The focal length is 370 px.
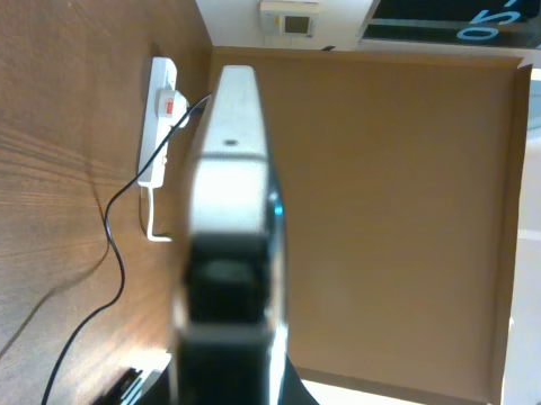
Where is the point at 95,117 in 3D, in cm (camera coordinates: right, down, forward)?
(-20.4, -9.9, 40.8)

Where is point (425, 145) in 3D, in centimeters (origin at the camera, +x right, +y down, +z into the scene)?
(37.2, -13.8, 91.9)

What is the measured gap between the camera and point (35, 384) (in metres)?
0.347

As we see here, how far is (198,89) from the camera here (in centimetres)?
85.9

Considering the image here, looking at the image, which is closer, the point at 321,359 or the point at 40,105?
the point at 40,105

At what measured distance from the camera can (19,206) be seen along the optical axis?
0.300 metres

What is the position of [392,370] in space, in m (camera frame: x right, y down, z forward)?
(0.294, 0.408, 0.909)

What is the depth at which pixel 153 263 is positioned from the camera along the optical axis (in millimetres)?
676

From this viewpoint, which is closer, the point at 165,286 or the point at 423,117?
the point at 165,286

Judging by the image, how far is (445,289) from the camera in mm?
906

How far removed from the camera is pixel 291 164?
3.057 feet

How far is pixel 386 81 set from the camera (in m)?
0.929

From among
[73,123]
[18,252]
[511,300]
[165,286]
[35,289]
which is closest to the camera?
[18,252]

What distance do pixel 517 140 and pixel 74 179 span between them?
0.947 meters

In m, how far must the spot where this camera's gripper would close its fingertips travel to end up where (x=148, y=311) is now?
0.638

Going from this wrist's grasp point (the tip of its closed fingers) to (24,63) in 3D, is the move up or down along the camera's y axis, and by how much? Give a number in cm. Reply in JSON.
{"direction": "up", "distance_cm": 15.1}

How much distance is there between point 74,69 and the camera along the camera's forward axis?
35.9cm

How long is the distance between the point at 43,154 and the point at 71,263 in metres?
0.133

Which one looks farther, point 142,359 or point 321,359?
point 321,359

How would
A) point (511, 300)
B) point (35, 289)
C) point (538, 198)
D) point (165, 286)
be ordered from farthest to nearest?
point (538, 198) → point (511, 300) → point (165, 286) → point (35, 289)

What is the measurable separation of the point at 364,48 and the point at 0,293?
91.9 cm

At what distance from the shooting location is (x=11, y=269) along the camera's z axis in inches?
11.76

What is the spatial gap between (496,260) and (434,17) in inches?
22.78

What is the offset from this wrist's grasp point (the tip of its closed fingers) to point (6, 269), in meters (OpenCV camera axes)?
(-0.216, 0.023, 0.196)

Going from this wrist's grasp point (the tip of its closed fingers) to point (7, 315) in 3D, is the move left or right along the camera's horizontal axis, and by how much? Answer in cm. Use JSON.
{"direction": "left", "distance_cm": 22.0}

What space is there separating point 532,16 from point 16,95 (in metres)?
0.991

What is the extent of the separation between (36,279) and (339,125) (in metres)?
0.764
